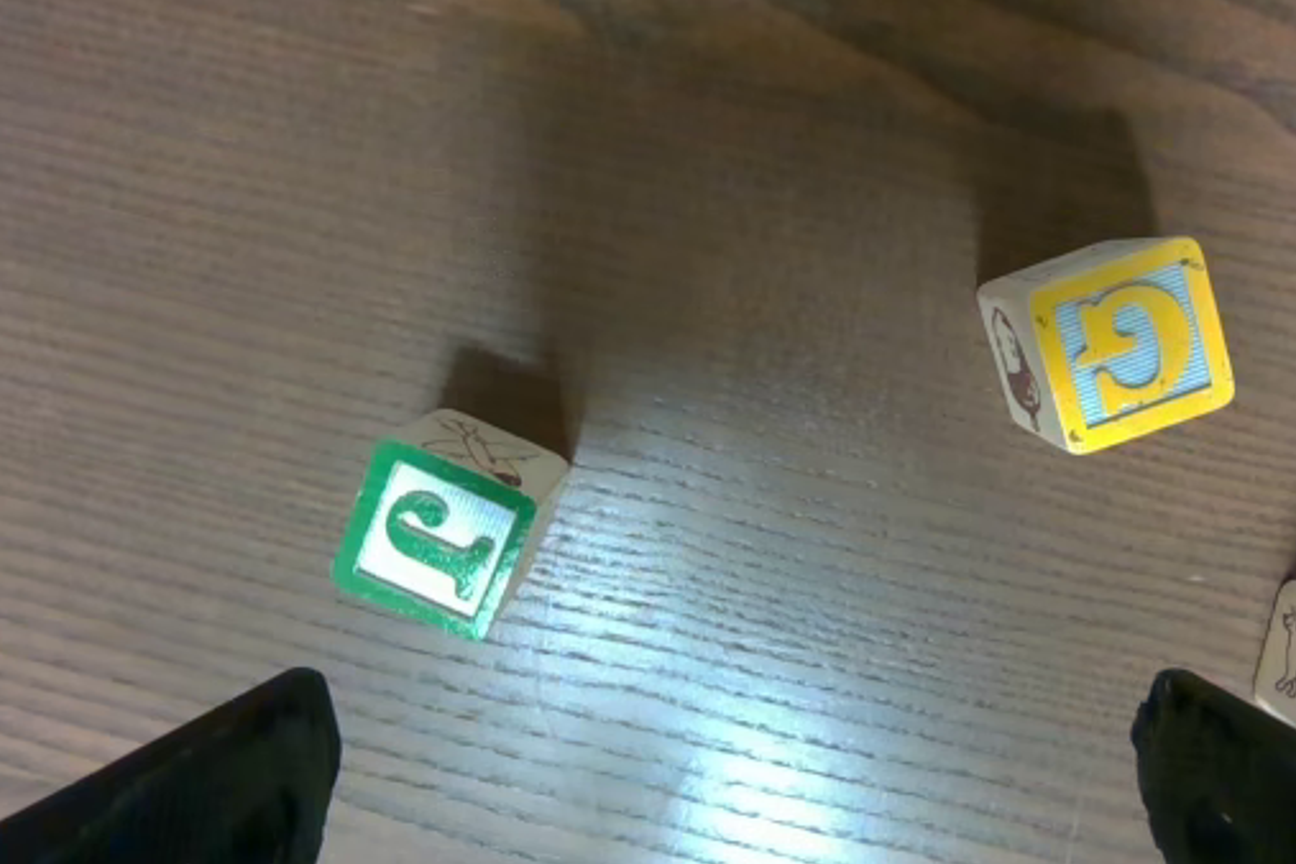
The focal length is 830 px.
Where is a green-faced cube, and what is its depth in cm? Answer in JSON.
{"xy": [458, 492], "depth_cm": 14.4}
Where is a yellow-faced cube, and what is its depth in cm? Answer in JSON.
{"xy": [1100, 318], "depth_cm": 13.8}
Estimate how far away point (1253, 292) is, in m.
0.167
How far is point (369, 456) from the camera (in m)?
0.174
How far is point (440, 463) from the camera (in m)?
0.143
